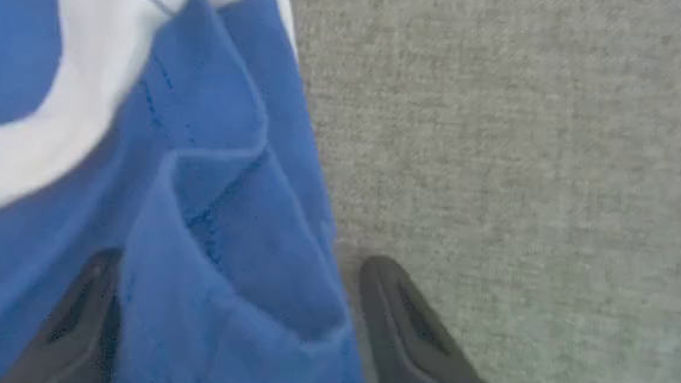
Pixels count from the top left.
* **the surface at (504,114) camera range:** 12.1 centimeters
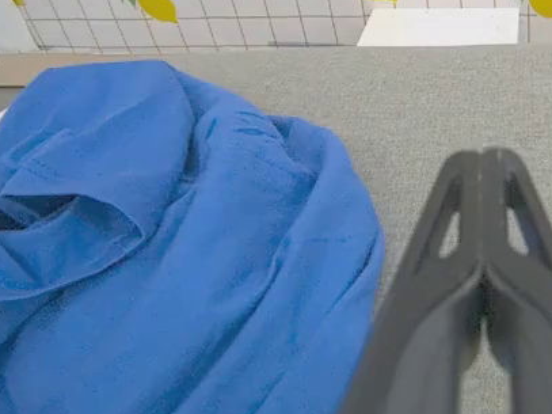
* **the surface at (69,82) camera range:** 35.7 centimeters
